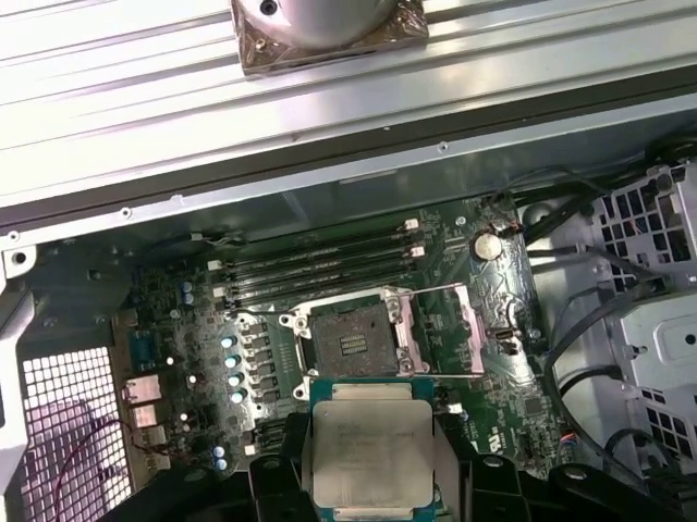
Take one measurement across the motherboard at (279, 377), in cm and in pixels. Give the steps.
Physical size ≈ 30.1 cm
Edges: (130, 405), (543, 330)
Size in the image = sqrt((543 - 130)^2 + (405 - 330)^2) = 420 px
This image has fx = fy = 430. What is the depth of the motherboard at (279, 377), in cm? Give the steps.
Depth = focal length * physical size / size in the image = 430 * 30.1 / 420 = 30.8 cm
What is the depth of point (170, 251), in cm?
30.2
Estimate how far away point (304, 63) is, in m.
0.36
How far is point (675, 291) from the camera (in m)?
0.26
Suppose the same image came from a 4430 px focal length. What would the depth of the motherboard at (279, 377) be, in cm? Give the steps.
Depth = focal length * physical size / size in the image = 4430 * 30.1 / 420 = 317.5 cm
